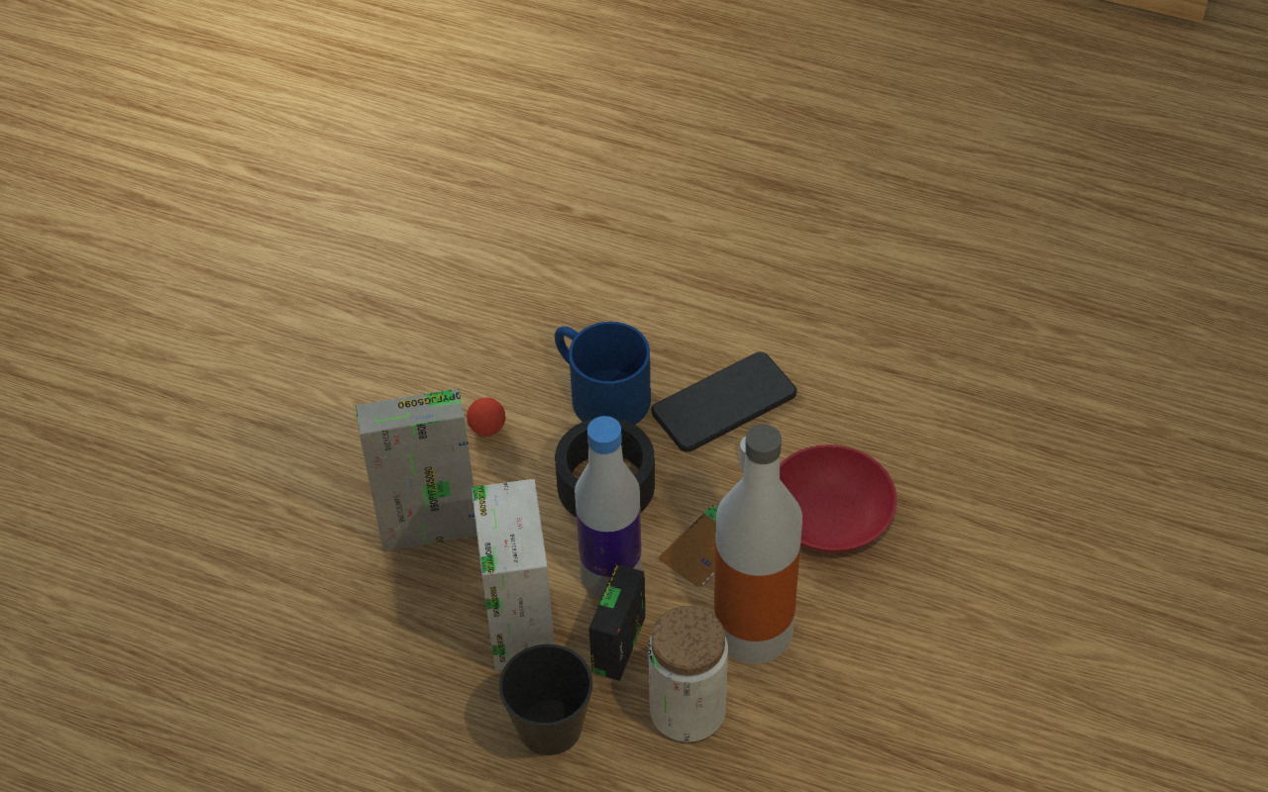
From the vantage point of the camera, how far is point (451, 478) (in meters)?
1.921

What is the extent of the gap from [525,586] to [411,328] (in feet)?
1.532

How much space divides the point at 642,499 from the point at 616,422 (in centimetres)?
22.2

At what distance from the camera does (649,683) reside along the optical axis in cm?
182.6

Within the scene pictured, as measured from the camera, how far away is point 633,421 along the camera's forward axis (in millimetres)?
2079

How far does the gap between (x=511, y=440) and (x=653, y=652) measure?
37.9 cm

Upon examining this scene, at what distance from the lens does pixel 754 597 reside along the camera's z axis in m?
1.815

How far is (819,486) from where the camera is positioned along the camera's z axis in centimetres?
202.6

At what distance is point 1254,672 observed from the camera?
6.198 feet

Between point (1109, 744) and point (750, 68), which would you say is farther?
point (750, 68)

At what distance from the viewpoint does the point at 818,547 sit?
1943mm

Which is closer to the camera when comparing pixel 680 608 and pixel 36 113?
pixel 680 608

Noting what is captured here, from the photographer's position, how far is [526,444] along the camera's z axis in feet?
6.798

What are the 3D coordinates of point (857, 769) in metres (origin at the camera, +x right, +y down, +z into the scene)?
(0.203, 0.339, 1.833)

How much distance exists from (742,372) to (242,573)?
1.813 ft

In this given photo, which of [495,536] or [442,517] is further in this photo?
[442,517]

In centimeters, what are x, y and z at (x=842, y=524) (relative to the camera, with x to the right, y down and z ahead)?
(20.6, 12.7, 199.8)

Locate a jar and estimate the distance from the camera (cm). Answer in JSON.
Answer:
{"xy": [687, 673], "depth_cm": 175.9}
